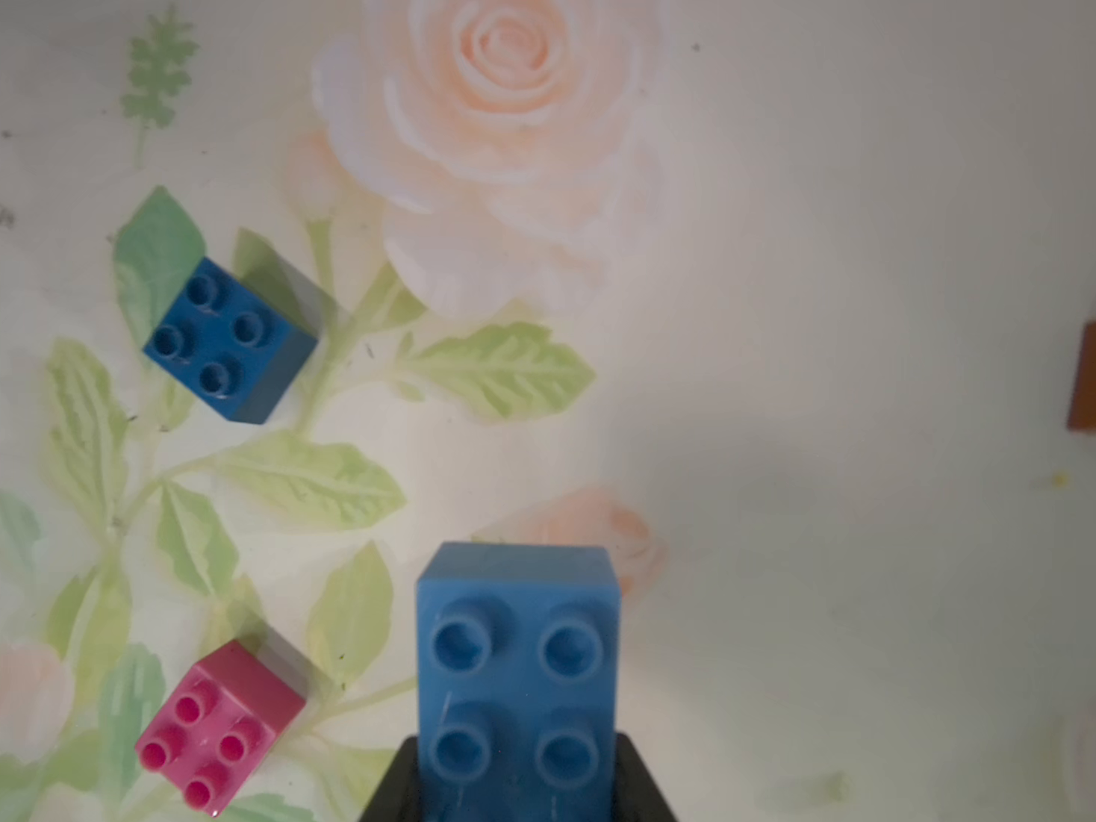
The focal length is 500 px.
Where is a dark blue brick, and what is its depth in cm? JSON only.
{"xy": [225, 342], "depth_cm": 14.7}
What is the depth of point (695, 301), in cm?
16.3
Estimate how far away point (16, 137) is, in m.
0.168
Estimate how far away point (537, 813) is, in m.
0.083
